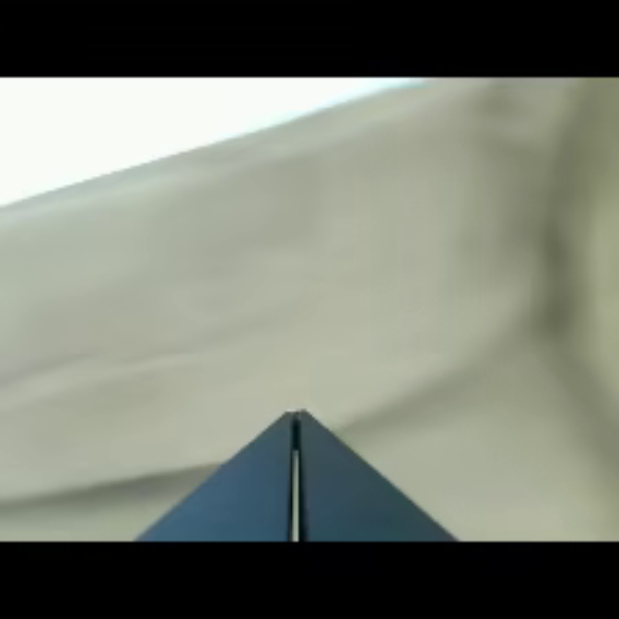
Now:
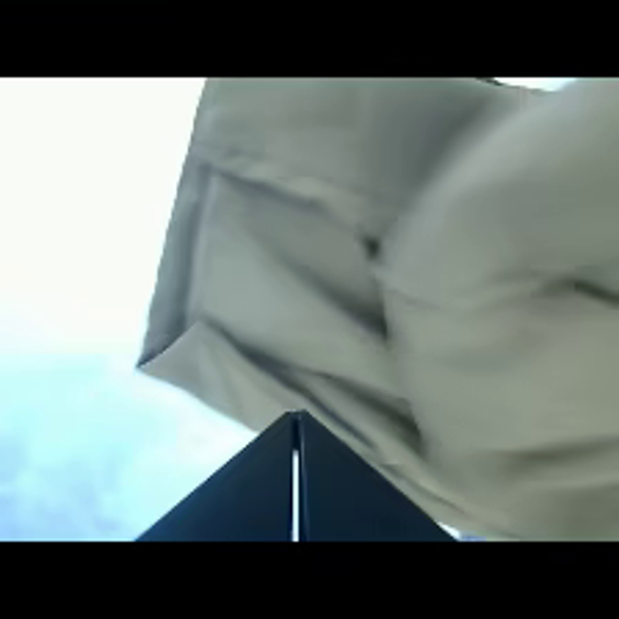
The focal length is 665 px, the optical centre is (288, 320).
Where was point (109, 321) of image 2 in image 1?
out of view
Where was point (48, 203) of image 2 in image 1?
out of view
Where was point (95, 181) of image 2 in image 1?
out of view
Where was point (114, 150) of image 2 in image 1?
out of view
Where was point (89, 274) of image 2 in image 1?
out of view
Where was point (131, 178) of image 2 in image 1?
out of view
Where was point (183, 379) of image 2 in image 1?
out of view
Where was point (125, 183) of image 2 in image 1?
out of view
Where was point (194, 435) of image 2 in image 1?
out of view
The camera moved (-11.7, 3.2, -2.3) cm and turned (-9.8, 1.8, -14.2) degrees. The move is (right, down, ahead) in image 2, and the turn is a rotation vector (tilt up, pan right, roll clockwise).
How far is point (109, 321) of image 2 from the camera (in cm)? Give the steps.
Match in image 1: out of view, so can't triangulate
Depth ~ 36.2 cm
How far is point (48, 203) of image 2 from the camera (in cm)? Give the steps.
Match in image 1: out of view, so can't triangulate
Depth ~ 35.9 cm
